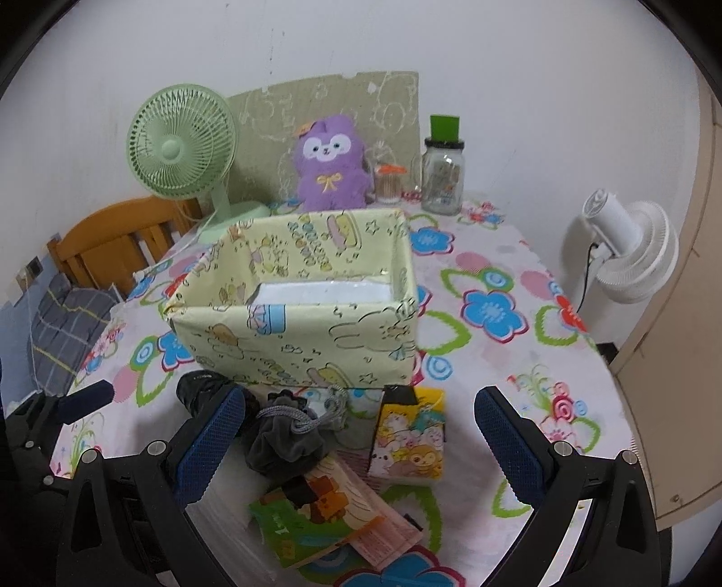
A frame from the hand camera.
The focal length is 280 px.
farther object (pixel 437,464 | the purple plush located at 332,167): the purple plush located at 332,167
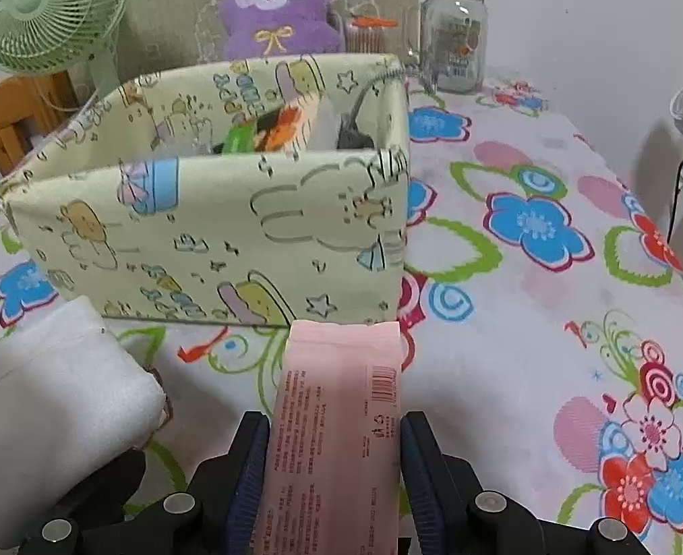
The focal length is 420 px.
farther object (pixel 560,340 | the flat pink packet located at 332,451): pixel 560,340
